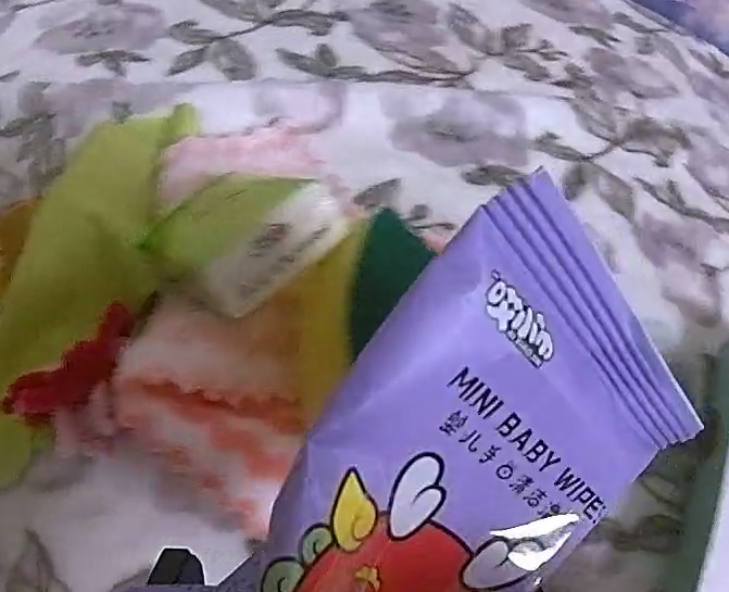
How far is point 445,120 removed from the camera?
0.33 meters

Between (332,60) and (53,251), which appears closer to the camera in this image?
(53,251)

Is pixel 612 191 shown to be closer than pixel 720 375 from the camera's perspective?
No

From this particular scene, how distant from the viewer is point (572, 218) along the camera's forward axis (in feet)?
0.27

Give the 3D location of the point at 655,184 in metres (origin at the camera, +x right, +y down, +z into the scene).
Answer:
(0.162, -0.066, 0.346)

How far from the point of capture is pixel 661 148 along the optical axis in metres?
0.35

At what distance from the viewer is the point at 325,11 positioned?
37.1 centimetres

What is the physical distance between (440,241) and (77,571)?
0.20 m

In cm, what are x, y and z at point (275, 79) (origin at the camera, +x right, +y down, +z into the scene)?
(-4.2, -10.5, 30.9)

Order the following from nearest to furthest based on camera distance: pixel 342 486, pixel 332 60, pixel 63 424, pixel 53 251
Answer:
pixel 342 486, pixel 63 424, pixel 53 251, pixel 332 60

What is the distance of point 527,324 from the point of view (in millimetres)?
85

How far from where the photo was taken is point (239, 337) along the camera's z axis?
193 millimetres

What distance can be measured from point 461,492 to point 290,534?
0.081 ft

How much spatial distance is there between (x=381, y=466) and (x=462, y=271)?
0.089 ft

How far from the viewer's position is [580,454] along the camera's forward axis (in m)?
0.09

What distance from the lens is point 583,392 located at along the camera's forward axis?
0.09 m

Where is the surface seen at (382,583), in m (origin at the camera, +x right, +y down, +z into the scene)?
(0.003, 0.040, 0.088)

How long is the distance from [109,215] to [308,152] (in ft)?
0.30

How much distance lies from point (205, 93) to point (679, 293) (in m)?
0.25

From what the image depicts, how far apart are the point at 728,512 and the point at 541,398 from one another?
0.22m

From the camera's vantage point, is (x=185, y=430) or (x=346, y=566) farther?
(x=185, y=430)

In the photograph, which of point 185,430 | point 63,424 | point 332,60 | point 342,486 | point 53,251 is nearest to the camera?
point 342,486

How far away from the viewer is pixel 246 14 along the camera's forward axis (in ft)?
1.18
